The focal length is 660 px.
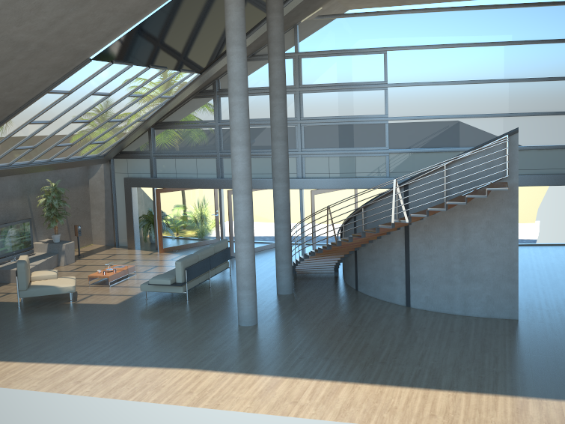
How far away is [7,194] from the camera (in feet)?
61.0

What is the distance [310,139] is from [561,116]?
6696mm

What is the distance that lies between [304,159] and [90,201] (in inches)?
312

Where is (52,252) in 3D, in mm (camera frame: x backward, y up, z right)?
(-19257, -1137, -6559)

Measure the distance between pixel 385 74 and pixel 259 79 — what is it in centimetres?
361

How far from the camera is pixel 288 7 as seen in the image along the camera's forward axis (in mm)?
16020

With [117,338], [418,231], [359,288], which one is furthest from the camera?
[359,288]

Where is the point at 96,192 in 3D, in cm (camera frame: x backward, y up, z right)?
(-2205, 63, -610)

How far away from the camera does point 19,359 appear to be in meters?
11.6

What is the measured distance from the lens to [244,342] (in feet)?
39.2

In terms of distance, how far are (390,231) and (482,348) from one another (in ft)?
11.1

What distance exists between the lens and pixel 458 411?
8838 millimetres

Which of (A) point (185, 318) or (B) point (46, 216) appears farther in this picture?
(B) point (46, 216)

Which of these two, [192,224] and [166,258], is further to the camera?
[192,224]

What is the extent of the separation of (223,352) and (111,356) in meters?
1.91

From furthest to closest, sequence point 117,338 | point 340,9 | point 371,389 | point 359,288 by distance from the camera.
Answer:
point 340,9
point 359,288
point 117,338
point 371,389

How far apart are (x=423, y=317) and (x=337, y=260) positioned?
3.07 meters

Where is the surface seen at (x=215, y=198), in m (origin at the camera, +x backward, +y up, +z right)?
(-21.62, 0.45, -2.18)

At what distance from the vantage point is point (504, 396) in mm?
9227

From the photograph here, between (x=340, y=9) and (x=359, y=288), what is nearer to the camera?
(x=359, y=288)

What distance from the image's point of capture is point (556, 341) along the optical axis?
1132 centimetres

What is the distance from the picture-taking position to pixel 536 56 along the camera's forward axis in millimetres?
16966

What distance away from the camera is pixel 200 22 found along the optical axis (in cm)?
1421
